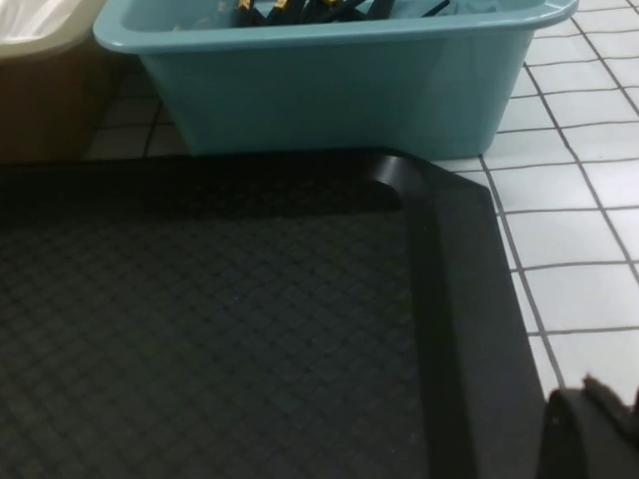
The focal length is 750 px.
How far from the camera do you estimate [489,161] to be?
0.416 m

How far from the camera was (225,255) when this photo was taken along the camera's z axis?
364mm

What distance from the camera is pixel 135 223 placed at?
1.291 ft

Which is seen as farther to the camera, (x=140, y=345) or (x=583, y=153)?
(x=583, y=153)

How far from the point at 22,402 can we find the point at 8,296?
0.071 meters

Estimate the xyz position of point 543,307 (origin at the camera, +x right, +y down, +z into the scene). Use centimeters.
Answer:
(9.6, 2.9, 32.1)

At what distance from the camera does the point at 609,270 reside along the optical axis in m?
0.335

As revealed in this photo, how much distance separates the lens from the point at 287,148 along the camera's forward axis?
415 mm

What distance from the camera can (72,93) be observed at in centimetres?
41.8

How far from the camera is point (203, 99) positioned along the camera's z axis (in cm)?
38.5

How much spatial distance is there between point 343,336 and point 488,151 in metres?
0.166

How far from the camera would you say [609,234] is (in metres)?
0.356

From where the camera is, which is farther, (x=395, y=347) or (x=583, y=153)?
(x=583, y=153)

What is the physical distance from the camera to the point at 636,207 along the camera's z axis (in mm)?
369

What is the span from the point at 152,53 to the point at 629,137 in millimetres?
261

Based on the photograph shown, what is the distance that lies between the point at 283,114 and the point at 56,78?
0.116 m

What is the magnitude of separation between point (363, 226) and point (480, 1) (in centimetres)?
24.0

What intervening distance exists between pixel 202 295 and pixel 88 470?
0.095 meters

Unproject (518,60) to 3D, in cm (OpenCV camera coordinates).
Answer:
(9.8, -8.8, 37.0)

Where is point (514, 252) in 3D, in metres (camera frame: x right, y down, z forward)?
(0.091, 0.006, 0.352)
